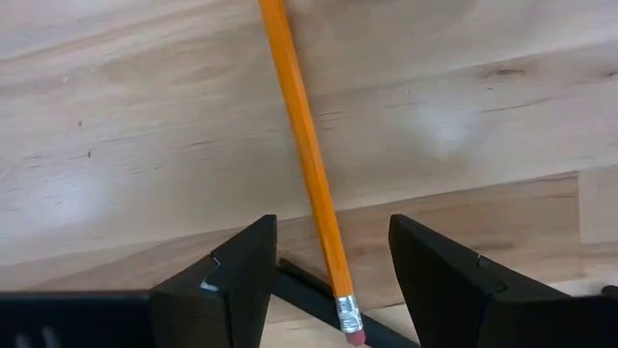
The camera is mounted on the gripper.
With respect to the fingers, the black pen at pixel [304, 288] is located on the left.
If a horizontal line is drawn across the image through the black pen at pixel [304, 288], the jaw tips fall above it.
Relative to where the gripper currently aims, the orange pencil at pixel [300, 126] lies 0.014 m to the left and 0.035 m up.
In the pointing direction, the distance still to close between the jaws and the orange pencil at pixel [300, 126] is 0.011 m.
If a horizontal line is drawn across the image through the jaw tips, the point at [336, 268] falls below it.
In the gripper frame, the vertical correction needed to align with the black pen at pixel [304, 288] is 0.027 m down.
